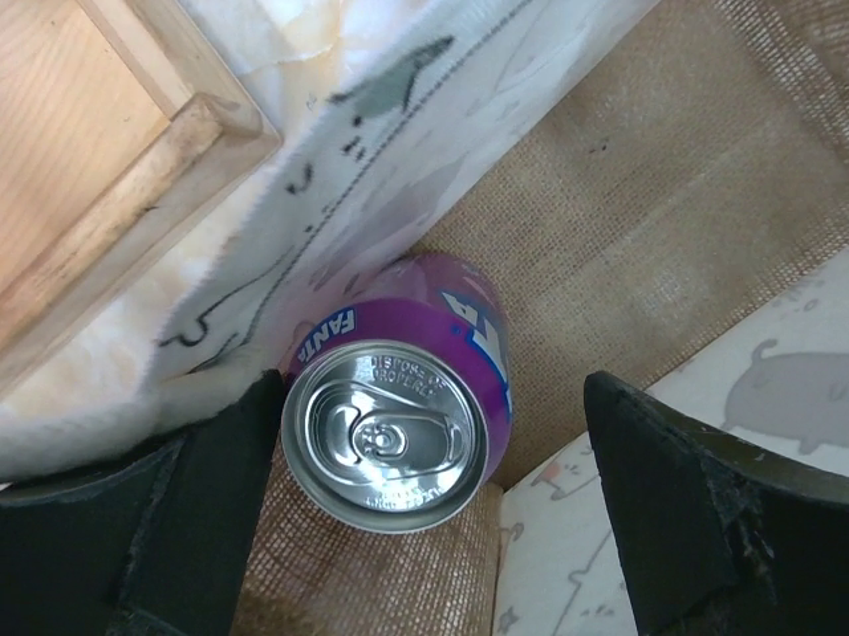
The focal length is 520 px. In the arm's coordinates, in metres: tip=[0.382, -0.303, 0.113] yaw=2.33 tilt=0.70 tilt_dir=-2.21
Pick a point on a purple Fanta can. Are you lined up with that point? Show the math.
Purple Fanta can: pixel (399, 410)
Spot straight below the gripper: (434, 385)
Gap right in the picture ~ -0.003 m
Gap up in the picture ~ 0.003 m
Picture right, in the arm's axes = (cos(yaw), sin(yaw)) = (cos(2.33), sin(2.33)) = (-0.688, 0.725)
Picture up, in the arm's axes = (-sin(yaw), cos(yaw)) = (-0.725, -0.688)
Move = gap right * picture right + gap up * picture up = -0.003 * (-0.688, 0.725) + 0.003 * (-0.725, -0.688) = (0.000, -0.004) m
Target = tip + move = (0.382, -0.303) + (0.000, -0.004) = (0.382, -0.307) m
Length of the move = sqrt(0.000**2 + (-0.004)**2) = 0.004 m
Lined up (within 0.02 m)? 0.004 < 0.02, so yes
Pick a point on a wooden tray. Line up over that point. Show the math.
Wooden tray: pixel (130, 126)
Spot straight below the gripper: (434, 385)
Gap right in the picture ~ -0.148 m
Gap up in the picture ~ 0.089 m
Picture right, in the arm's axes = (cos(yaw), sin(yaw)) = (cos(2.33), sin(2.33)) = (-0.688, 0.725)
Picture up, in the arm's axes = (-sin(yaw), cos(yaw)) = (-0.725, -0.688)
Move = gap right * picture right + gap up * picture up = -0.148 * (-0.688, 0.725) + 0.089 * (-0.725, -0.688) = (0.037, -0.169) m
Target = tip + move = (0.382, -0.303) + (0.037, -0.169) = (0.419, -0.472) m
Length of the move = sqrt(0.037**2 + (-0.169)**2) = 0.173 m
Already lined up (within 0.02 m)? 0.173 >= 0.02, so no
